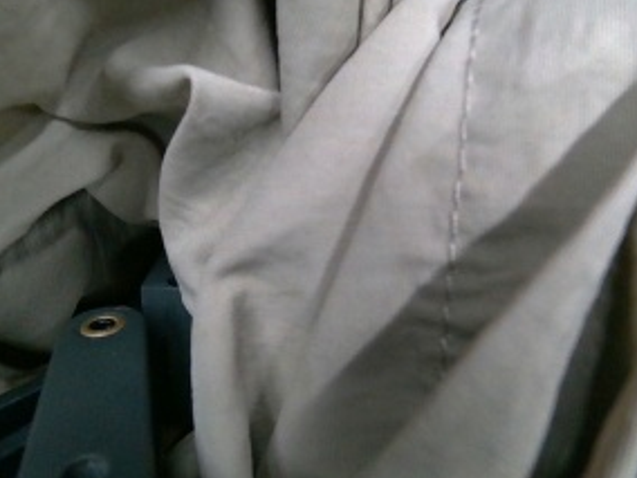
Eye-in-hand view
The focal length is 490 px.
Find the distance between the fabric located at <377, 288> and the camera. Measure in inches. roughly 2.5 in
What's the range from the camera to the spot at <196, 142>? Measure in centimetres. roughly 7.5 cm
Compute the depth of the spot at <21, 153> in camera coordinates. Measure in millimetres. roughly 79 mm
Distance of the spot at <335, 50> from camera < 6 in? yes
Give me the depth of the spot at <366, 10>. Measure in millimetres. roughly 68 mm
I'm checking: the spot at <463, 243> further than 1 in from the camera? yes
